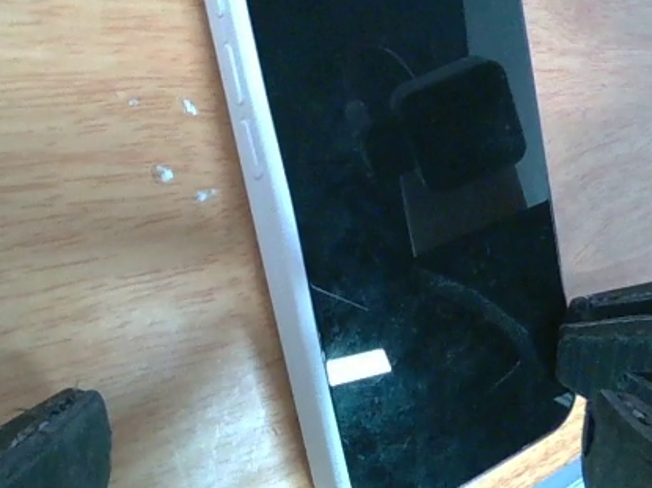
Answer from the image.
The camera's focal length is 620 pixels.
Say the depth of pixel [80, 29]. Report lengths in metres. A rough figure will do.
0.10m
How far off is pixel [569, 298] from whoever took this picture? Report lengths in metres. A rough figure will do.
0.19m
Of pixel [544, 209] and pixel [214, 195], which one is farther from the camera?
pixel [544, 209]
